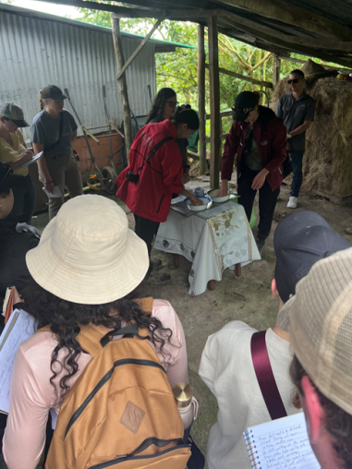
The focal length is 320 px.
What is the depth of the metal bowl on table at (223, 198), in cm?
379.9
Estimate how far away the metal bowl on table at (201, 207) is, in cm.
346.5
